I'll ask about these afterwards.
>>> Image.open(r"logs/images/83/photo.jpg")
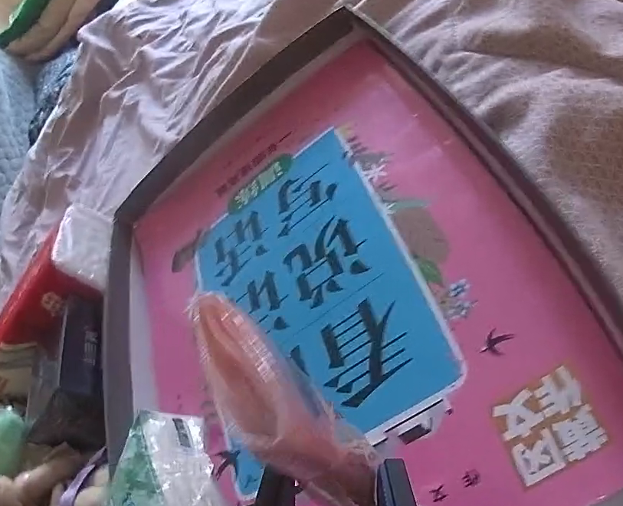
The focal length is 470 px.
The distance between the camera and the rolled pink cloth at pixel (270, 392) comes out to 9 centimetres.
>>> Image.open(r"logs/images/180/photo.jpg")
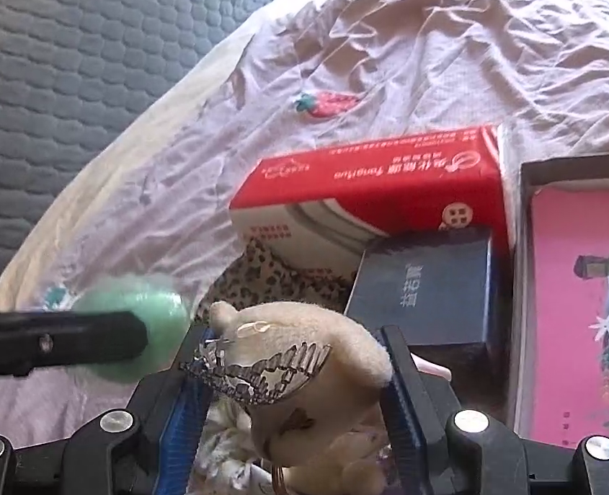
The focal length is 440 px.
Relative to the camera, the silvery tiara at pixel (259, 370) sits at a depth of 10 centimetres.
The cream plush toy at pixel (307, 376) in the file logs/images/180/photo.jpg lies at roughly 10 centimetres from the camera.
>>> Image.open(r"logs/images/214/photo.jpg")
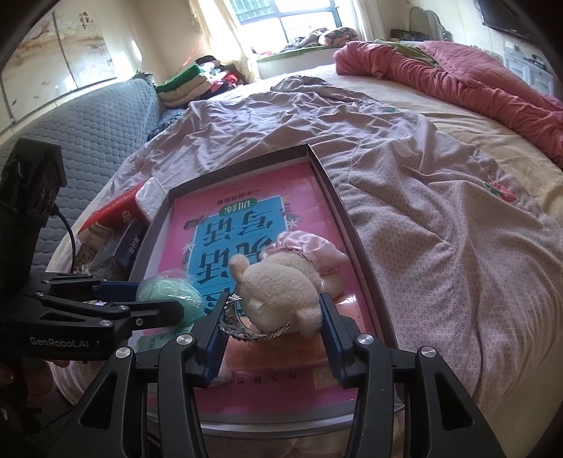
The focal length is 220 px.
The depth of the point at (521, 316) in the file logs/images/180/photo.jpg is 21 centimetres.
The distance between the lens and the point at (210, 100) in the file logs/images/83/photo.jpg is 36 centimetres.
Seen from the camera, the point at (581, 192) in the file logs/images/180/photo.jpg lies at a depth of 26 centimetres.
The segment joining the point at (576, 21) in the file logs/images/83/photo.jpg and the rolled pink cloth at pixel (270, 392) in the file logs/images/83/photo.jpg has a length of 21 centimetres.
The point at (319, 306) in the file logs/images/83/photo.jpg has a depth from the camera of 21 centimetres.
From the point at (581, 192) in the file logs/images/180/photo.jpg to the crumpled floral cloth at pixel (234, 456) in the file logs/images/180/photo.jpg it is 28 centimetres.
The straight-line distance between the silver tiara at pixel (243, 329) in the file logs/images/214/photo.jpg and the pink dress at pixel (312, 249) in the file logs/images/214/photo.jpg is 7 centimetres.
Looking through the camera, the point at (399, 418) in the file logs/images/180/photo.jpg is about 9 centimetres away.
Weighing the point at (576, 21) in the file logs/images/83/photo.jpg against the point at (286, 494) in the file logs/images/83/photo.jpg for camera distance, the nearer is the point at (286, 494) in the file logs/images/83/photo.jpg.
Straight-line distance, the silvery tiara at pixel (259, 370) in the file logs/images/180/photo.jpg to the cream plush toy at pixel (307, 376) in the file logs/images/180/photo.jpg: 1 centimetre.
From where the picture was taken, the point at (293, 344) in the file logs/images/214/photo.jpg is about 13 centimetres away.
